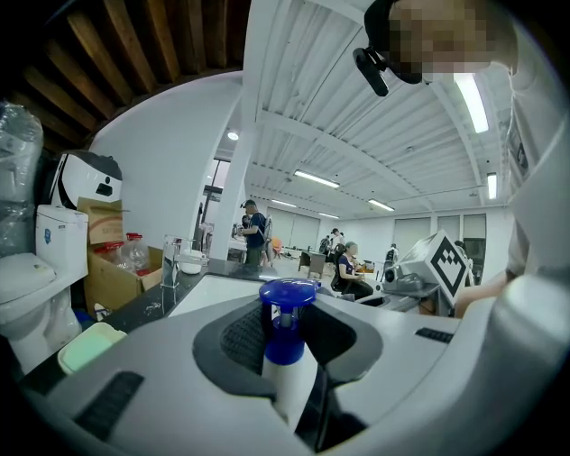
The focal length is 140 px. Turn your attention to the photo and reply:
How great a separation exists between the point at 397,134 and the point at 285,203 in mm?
3482

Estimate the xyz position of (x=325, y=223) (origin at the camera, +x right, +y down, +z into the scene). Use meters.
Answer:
(1.456, -0.146, 4.812)

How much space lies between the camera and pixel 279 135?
2.205 meters

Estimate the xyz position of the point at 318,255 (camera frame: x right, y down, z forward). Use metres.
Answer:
(0.975, 0.796, 3.814)

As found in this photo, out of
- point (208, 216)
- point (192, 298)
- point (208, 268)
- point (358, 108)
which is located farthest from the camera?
point (208, 216)

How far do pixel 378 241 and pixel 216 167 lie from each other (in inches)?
310.44

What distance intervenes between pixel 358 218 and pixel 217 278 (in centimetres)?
499.7

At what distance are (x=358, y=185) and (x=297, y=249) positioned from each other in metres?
2.817

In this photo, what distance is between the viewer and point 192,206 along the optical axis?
0.961 meters

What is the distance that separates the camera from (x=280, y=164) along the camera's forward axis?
3221 millimetres

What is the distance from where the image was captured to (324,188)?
4.008 metres

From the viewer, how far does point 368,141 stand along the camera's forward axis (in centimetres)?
183.2

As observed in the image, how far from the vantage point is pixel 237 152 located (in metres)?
1.844

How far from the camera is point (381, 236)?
4154 mm

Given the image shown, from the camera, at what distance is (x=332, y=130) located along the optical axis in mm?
1827

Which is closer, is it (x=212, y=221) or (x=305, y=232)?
(x=305, y=232)

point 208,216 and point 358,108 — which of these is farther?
point 208,216
